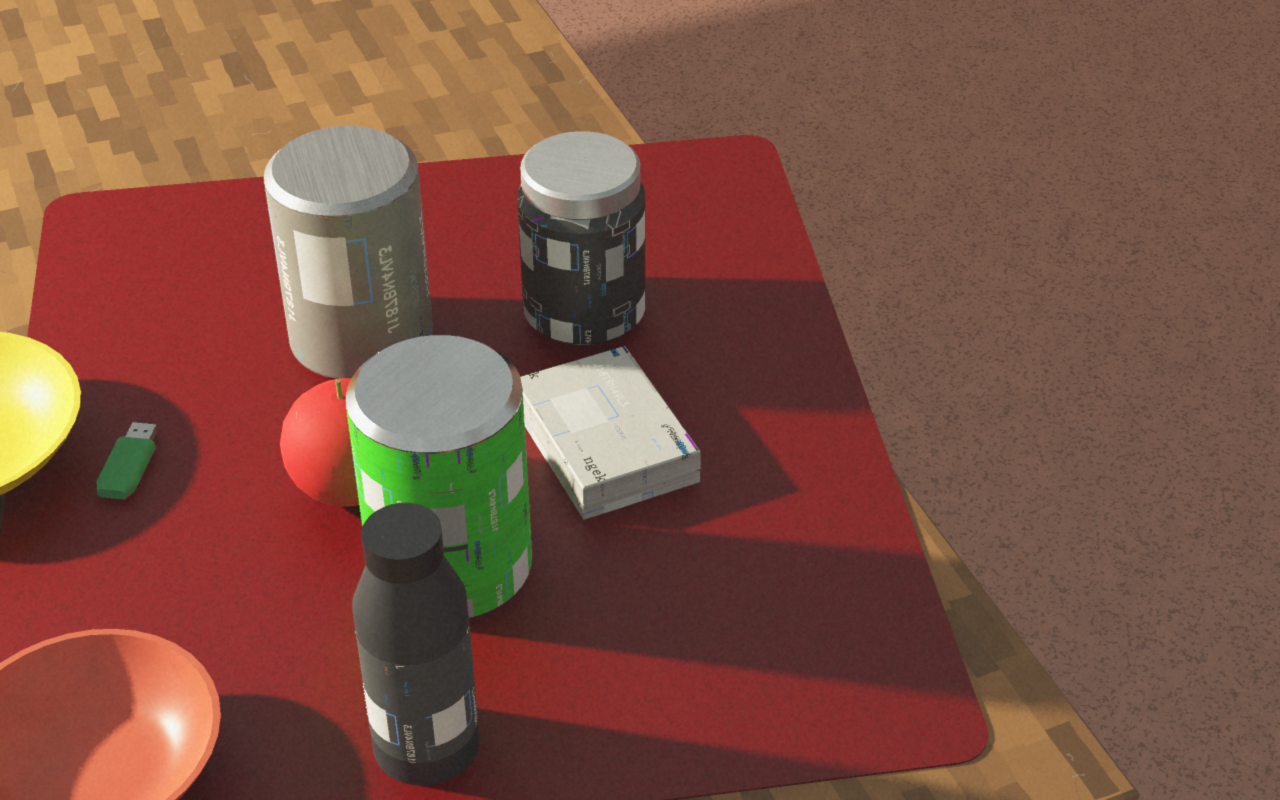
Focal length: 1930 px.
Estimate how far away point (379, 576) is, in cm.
72.0
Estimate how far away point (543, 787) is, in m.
0.787
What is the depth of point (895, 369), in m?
2.179
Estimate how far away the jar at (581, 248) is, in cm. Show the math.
Physical size ≈ 10.8 cm
Opposite edges: (581, 131), (581, 344)
Size in pixels = 344 − 131 = 213 px
Depth = focal length × physical size / size in pixels = 1930 × 10.8 / 213 = 97.9 cm
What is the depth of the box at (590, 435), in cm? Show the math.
Physical size ≈ 6.4 cm
Opposite edges: (542, 451), (669, 410)
Size in pixels = √((669 − 542)² + (451 − 410)²) = 133 px
Depth = focal length × physical size / size in pixels = 1930 × 6.4 / 133 = 92.9 cm
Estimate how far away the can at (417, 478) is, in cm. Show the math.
Physical size ≈ 7.2 cm
Opposite edges: (357, 482), (527, 472)
Size in pixels = √((527 − 357)² + (482 − 472)²) = 170 px
Depth = focal length × physical size / size in pixels = 1930 × 7.2 / 170 = 81.7 cm
